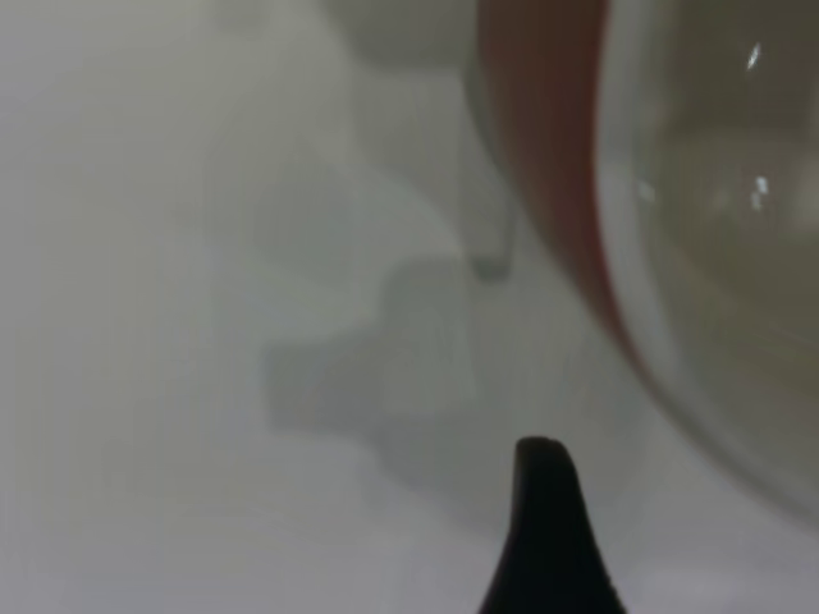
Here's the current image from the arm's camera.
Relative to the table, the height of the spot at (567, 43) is 0.00 m.
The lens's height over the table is 0.16 m.
